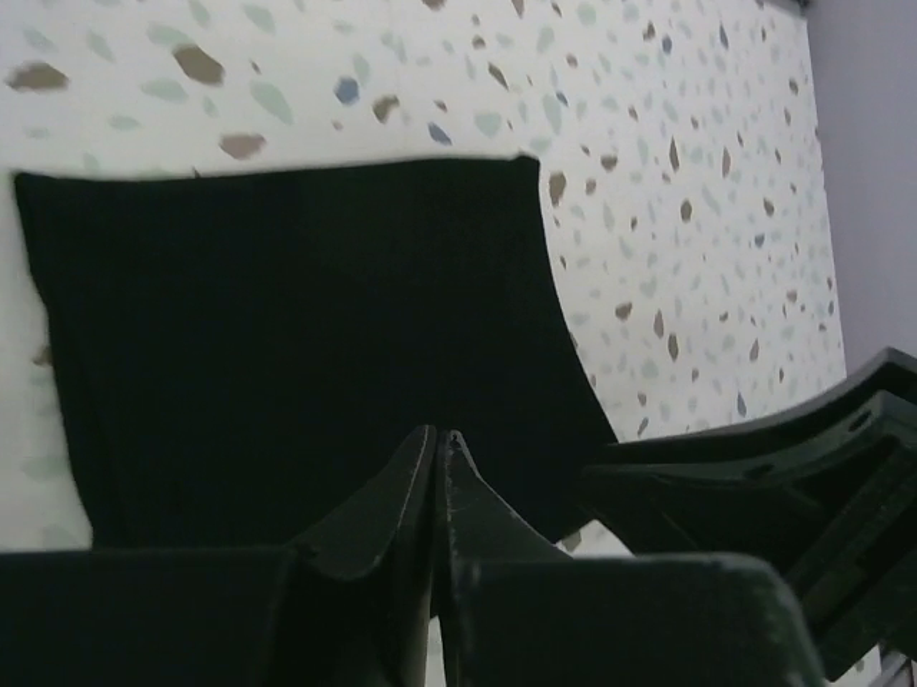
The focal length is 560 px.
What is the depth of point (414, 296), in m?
0.30
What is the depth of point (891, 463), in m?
0.15
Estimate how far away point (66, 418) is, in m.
0.22
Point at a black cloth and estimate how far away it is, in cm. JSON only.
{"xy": [255, 329], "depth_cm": 25.5}
